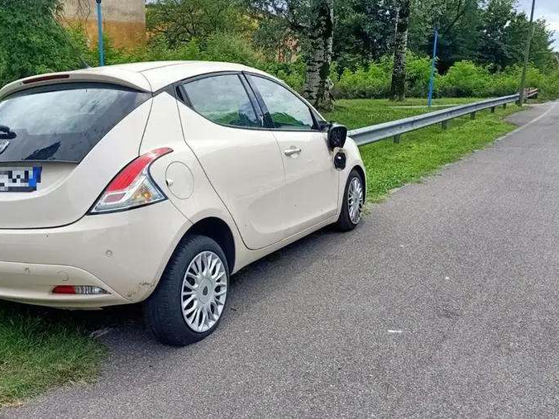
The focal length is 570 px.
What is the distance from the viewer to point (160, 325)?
3.35 meters

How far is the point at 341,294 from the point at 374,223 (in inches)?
88.3

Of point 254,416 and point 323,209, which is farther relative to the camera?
point 323,209

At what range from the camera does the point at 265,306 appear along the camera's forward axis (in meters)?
4.17

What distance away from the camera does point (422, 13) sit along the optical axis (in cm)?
2439

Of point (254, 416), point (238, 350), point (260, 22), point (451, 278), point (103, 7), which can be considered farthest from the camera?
point (103, 7)

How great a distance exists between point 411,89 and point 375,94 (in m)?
3.26

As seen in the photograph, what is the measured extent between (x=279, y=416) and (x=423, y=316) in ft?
5.17

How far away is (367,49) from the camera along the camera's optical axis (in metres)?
47.5

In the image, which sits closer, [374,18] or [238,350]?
[238,350]

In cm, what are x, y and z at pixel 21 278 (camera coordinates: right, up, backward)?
(-142, -38, -307)

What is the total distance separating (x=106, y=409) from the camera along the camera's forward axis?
9.32ft

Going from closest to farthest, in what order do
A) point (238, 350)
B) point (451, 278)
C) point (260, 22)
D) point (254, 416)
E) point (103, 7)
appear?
point (254, 416)
point (238, 350)
point (451, 278)
point (260, 22)
point (103, 7)

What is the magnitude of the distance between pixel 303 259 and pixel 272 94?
59.4 inches

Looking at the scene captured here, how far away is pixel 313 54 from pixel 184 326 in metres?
16.3

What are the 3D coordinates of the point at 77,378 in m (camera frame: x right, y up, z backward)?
(-1.11, -0.93, -3.09)

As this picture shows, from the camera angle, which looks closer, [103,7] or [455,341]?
[455,341]

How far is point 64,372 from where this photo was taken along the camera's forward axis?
3.12 m

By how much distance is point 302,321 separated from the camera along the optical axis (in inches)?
153

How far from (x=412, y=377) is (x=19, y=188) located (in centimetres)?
244

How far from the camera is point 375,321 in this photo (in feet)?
12.8

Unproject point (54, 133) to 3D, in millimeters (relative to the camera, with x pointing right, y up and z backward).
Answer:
(-1309, 442, -3251)

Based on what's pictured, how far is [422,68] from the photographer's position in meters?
36.3
